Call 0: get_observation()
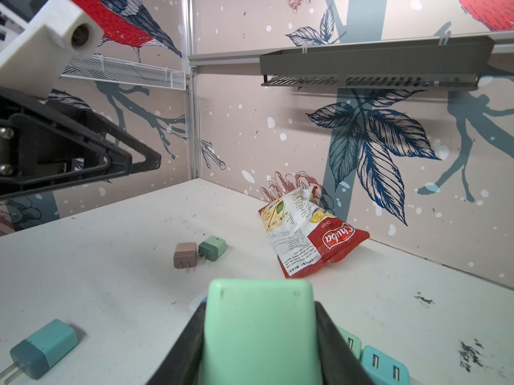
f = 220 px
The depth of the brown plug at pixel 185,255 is 42.1 cm.
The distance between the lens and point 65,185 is 15.3 cm.
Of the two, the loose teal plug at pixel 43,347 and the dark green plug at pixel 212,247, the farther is the dark green plug.
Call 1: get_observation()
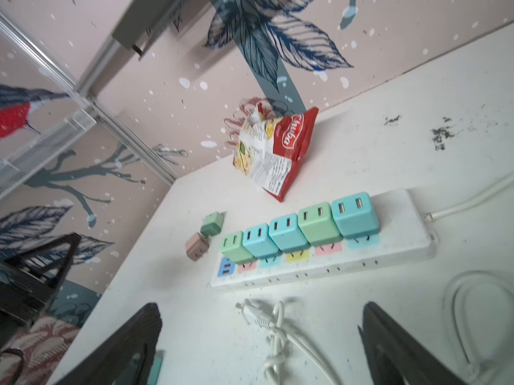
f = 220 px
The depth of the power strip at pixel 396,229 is 23.1 cm.
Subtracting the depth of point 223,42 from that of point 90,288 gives 12.5 cm.
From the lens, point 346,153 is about 39.8 cm away.
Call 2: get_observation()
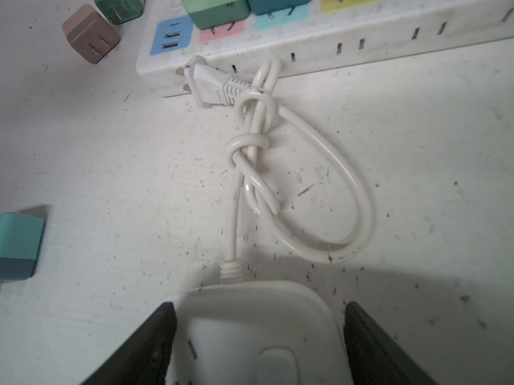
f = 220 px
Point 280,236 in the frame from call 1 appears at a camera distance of 27.4 cm.
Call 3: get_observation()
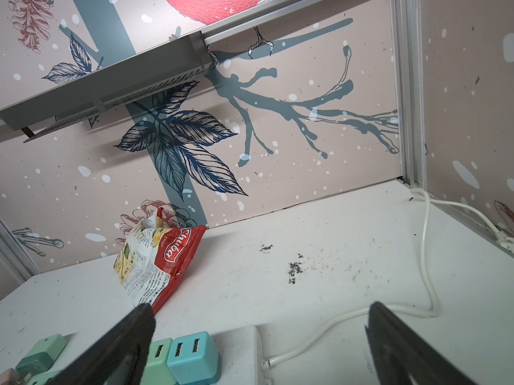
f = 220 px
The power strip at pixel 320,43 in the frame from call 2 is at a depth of 13.3 cm.
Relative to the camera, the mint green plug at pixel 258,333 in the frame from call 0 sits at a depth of 7.5 cm.
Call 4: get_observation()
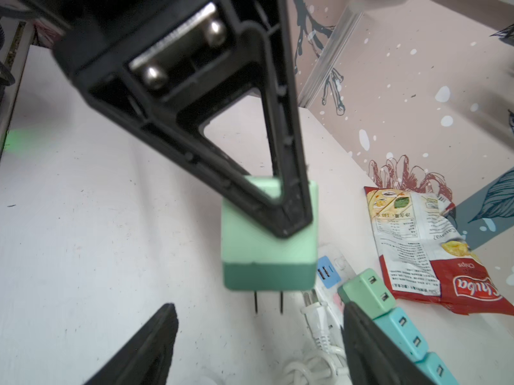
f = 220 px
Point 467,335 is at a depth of 35.8 cm.
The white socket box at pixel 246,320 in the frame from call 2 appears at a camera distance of 9.0 cm.
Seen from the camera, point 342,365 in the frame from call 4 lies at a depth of 23.8 cm.
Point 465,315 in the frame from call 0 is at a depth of 36.1 cm.
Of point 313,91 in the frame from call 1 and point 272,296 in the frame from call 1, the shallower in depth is point 272,296 in the frame from call 1.
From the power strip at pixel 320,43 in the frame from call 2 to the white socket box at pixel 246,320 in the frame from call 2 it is 15.0 cm.
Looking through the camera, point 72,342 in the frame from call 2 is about 14.5 cm away.
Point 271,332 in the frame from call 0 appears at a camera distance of 7.5 cm.
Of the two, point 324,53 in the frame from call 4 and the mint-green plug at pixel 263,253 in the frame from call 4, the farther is point 324,53 in the frame from call 4.
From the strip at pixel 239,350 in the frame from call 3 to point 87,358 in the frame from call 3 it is 22.2 cm.
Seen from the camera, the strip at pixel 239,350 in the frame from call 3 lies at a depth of 24.8 cm.
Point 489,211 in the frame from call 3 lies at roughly 36.4 cm from the camera.
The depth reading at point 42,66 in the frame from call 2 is 27.2 cm.
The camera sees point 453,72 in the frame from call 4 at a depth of 49.3 cm.
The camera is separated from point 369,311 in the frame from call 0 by 35.7 cm.
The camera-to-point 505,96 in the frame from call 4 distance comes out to 43.2 cm.
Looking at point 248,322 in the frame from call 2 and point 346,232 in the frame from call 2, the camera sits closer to point 248,322 in the frame from call 2.
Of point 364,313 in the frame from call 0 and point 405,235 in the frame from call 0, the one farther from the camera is point 405,235 in the frame from call 0.
